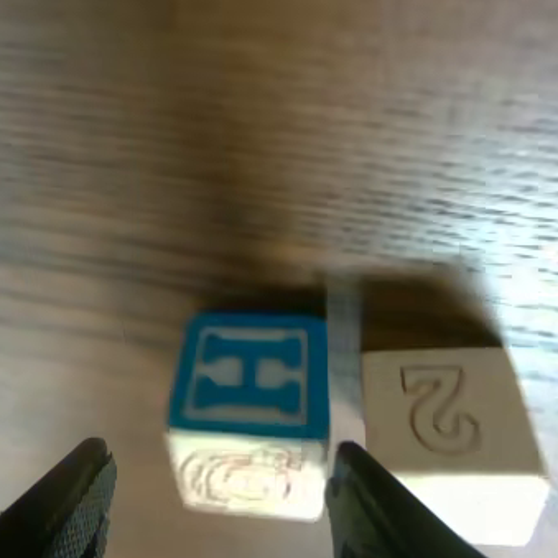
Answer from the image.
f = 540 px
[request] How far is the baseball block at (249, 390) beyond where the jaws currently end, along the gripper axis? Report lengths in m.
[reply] About 0.012m, forward only.
